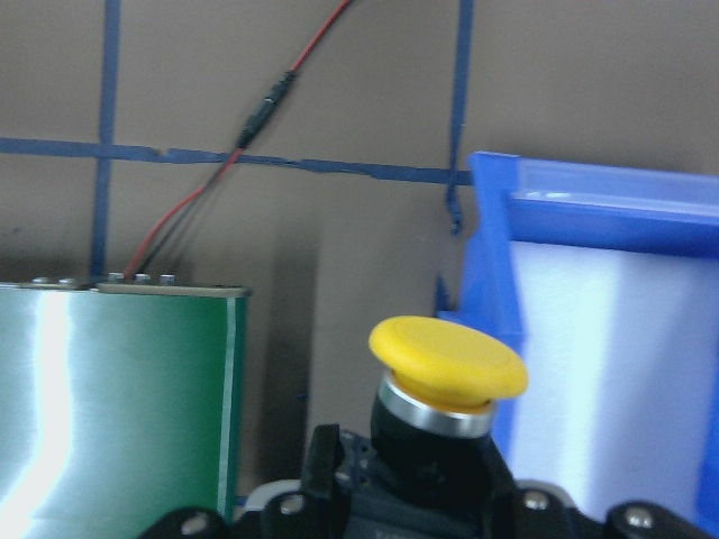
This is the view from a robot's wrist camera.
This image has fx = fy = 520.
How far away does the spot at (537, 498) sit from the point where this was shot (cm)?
11.2 centimetres

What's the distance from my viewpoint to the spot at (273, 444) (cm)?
37.0 centimetres

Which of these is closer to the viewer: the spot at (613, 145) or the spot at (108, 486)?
the spot at (108, 486)

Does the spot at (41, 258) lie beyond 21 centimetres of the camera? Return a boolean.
true

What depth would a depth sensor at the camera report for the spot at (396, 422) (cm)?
13.1 centimetres

